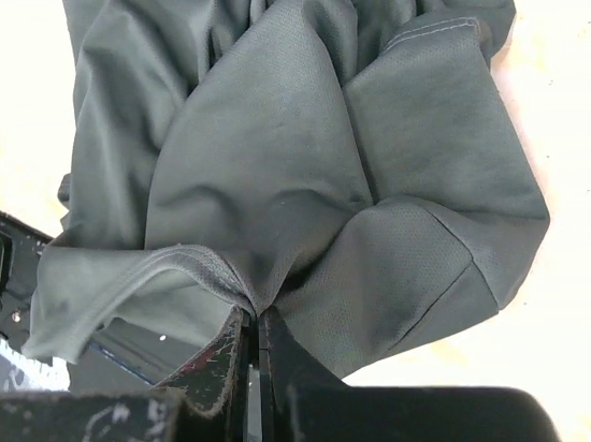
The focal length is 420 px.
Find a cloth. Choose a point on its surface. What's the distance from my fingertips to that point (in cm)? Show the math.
Where the fingertips would meet: pixel (259, 318), depth: about 14.9 cm
Cloth: pixel (314, 158), depth: about 21.6 cm
Ahead = object depth - fingertip depth = 21.6 - 14.9 = 6.7 cm
Right of the fingertips: about 2.7 cm
Down from the fingertips: about -7.3 cm
Straight-line distance = sqrt(ahead^2 + right^2 + down^2) = sqrt(6.7^2 + 2.7^2 + (-7.3)^2) = 10.3 cm
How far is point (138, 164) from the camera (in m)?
0.247
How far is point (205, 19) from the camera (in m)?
0.230
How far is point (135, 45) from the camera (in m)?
0.240
